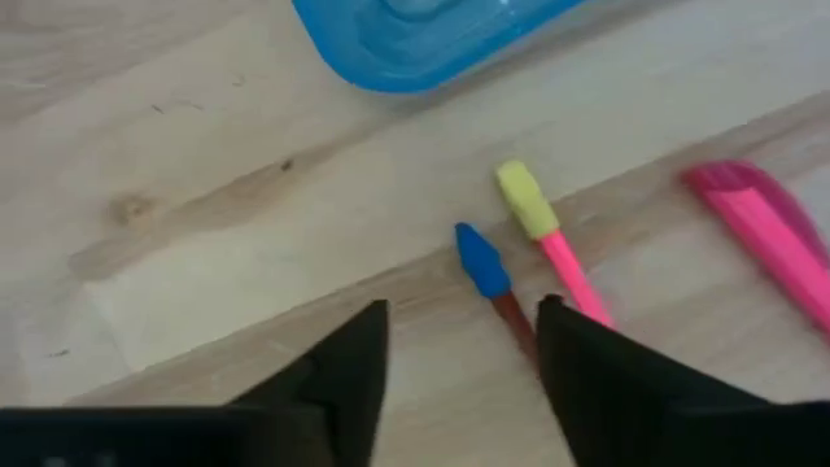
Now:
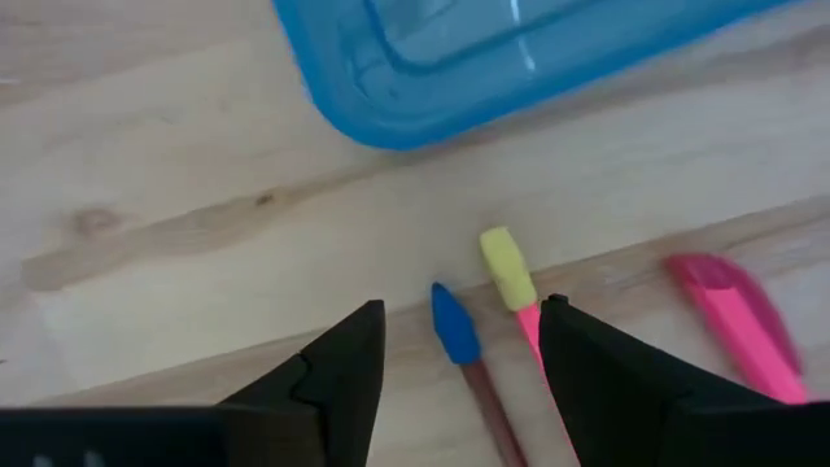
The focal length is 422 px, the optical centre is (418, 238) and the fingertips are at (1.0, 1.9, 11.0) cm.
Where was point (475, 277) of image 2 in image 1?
[496, 212]
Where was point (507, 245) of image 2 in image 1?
[524, 178]
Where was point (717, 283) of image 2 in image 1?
[739, 192]
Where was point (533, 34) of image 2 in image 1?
out of view
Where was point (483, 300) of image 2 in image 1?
[506, 232]
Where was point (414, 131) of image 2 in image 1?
[420, 78]
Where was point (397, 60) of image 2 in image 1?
[395, 13]
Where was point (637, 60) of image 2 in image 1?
out of view
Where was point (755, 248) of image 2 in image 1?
[771, 151]
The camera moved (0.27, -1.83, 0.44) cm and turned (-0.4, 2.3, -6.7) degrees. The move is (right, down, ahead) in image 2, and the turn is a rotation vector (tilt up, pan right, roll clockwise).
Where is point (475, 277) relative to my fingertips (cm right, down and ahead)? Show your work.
Match in image 1: (496, 212)
Lens distortion: small
With the camera's turn undone = (496, 212) rotated by (0.4, -2.3, 6.7) degrees = (481, 217)
Parallax in y = 217 − 277 = -60 px
Pixels from centre = 217 − 238 = -21 px
Depth = (focal length × move down − pixels from centre × move ahead) / parallax = (422 × (-1.83) − (-21) × 0.44) / (-60) = (-772.26 − (-9.24)) / (-60) = -763.02 / (-60) = 12.7 cm
Right of the camera = (x − centre x) × depth / focal length = (475 − 418) × 12.7 / 422 = 1.7 cm
Down from the camera = (y − centre y) × depth / focal length = (277 − 238) × 12.7 / 422 = 1.2 cm
Offset = (right, down, depth) − fingertips = (1.7, 1.2, 12.7) − (1.0, 1.9, 11.0) = (0.7, -0.7, 1.7) cm
If I closed now, would that point be between the fingertips? no
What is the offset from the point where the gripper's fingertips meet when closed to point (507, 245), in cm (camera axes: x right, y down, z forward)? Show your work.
Match in image 1: (524, 178)
Lens distortion: small
With the camera's turn undone = (524, 178) rotated by (0.4, -2.3, 6.7) degrees = (513, 187)
Parallax in y = 187 − 245 = -58 px
Pixels from centre = 187 − 238 = -51 px
Depth = (focal length × move down − pixels from centre × move ahead) / parallax = (422 × (-1.83) − (-51) × 0.44) / (-58) = (-772.26 − (-22.44)) / (-58) = -749.82 / (-58) = 12.9 cm
Right of the camera = (x − centre x) × depth / focal length = (507 − 418) × 12.9 / 422 = 2.7 cm
Down from the camera = (y − centre y) × depth / focal length = (245 − 238) × 12.9 / 422 = 0.2 cm
Offset = (right, down, depth) − fingertips = (2.7, 0.2, 12.9) − (1.0, 1.9, 11.0) = (1.7, -1.7, 1.9) cm
If I closed now, would that point be between the fingertips? no
